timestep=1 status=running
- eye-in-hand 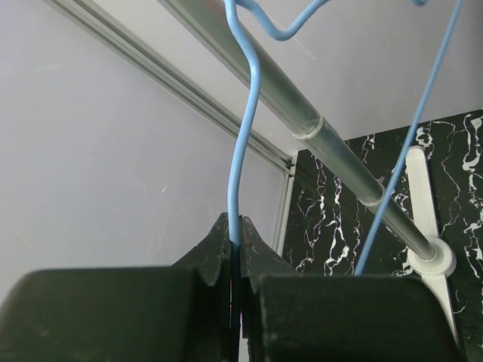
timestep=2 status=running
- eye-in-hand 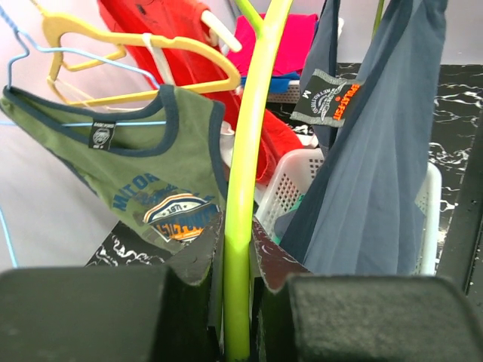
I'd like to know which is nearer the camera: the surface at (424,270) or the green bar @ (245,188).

It's the green bar @ (245,188).

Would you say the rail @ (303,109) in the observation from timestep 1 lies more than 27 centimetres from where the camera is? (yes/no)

No.

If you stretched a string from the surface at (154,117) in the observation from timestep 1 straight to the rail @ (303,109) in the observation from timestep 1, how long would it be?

Approximately 39.8 centimetres.

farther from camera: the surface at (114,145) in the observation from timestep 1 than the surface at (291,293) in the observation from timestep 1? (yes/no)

Yes.

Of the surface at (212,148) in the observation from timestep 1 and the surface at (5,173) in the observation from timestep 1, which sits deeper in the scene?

The surface at (212,148) in the observation from timestep 1 is the more distant one.

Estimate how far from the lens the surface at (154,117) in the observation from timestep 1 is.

It's 51.6 centimetres away.

